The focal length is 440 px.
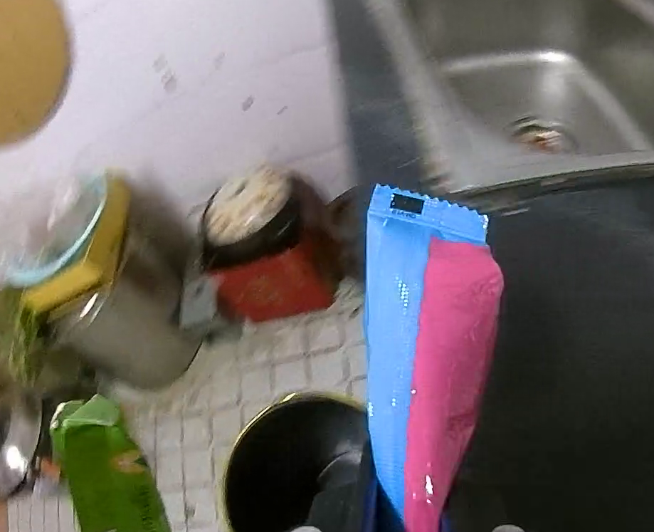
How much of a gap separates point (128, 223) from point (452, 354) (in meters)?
1.065

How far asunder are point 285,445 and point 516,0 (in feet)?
2.419

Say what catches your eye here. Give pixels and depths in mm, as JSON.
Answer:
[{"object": "steel sink", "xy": [554, 65], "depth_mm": 580}, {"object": "flat foil wrapper", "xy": [419, 393], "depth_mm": 80}]

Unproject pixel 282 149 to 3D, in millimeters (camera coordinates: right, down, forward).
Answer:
(-113, -284, 1051)

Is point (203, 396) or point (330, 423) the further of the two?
point (203, 396)

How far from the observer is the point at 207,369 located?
3.805 ft

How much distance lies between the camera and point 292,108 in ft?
3.156

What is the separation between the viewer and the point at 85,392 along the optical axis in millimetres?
1240

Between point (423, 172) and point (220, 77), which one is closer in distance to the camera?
point (423, 172)

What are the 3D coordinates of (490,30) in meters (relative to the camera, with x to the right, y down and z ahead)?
(0.228, -0.377, 0.581)

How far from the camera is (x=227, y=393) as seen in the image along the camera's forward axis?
3.597 ft

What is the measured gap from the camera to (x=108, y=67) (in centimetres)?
80.9

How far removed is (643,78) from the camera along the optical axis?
42.6 cm

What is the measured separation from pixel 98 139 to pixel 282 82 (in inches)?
18.25

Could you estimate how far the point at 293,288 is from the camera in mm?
1049

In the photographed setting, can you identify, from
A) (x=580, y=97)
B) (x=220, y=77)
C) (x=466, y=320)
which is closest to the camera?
(x=466, y=320)

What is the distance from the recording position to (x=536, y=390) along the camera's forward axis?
0.194m

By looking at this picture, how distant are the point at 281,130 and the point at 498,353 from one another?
0.900 m
